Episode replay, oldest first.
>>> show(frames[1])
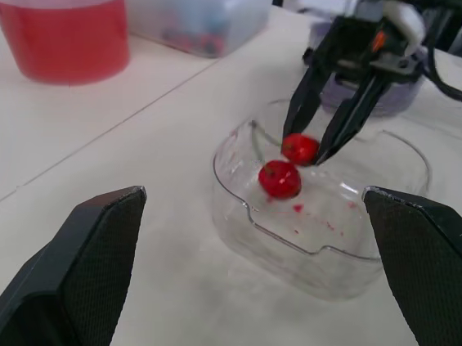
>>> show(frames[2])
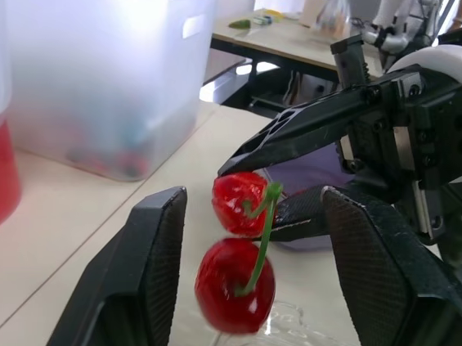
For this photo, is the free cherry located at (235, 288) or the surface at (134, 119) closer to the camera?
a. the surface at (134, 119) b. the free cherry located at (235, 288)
b
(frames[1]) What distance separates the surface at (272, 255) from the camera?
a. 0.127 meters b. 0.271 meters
b
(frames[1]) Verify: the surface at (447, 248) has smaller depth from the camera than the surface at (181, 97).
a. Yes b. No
a
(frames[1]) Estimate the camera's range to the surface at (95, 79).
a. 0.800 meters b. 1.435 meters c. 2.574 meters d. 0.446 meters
d
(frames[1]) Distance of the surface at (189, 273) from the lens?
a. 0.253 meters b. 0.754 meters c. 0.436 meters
a
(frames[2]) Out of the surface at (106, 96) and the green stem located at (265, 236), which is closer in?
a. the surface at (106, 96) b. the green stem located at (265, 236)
b
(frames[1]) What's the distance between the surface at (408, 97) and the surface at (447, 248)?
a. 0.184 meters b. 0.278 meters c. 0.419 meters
c
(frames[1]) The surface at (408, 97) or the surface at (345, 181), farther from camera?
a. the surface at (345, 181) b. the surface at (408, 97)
b
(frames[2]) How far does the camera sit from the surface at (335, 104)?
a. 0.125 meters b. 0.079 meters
a
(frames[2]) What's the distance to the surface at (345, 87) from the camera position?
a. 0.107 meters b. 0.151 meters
b
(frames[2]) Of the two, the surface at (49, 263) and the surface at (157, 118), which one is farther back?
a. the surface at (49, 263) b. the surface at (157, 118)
b
